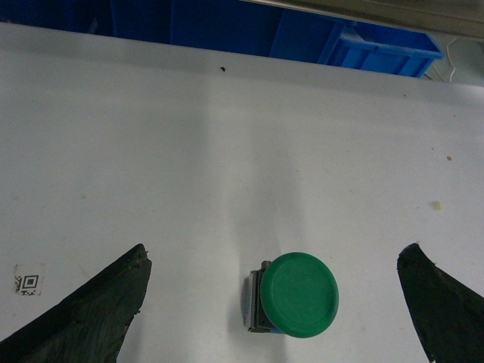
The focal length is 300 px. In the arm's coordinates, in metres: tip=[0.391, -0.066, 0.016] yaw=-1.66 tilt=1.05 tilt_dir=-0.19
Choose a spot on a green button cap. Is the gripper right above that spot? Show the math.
Green button cap: at (302, 293)
Spot straight below the gripper: (231, 307)
Offset right in the image ≈ 0.023 m
Offset up in the image ≈ -0.004 m
Image right, in the arm's axes = (cos(yaw), sin(yaw)) = (cos(-1.66), sin(-1.66)) = (-0.089, -0.996)
Image up, in the arm's axes = (-sin(yaw), cos(yaw)) = (0.996, -0.089)
Move = offset right × image right + offset up × image up = 0.023 × (-0.089, -0.996) + (-0.004) × (0.996, -0.089) = (-0.006, -0.023) m
Target = tip + move = (0.391, -0.066) + (-0.006, -0.023) = (0.385, -0.089) m
Distance to move = √((-0.006)² + (-0.023)²) = 0.024 m
Lined up (within 0.02 m)? 0.024 ≥ 0.02, so no
